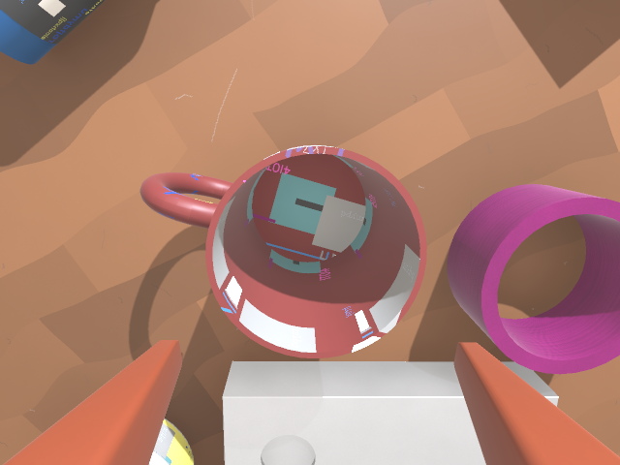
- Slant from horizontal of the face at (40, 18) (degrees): 60
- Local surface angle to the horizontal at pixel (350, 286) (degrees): 88
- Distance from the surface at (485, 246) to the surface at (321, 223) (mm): 87
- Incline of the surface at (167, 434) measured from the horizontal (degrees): 90
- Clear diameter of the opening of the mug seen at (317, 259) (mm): 71
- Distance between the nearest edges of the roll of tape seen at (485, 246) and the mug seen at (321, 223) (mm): 50
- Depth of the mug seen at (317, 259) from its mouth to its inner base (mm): 96
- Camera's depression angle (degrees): 76
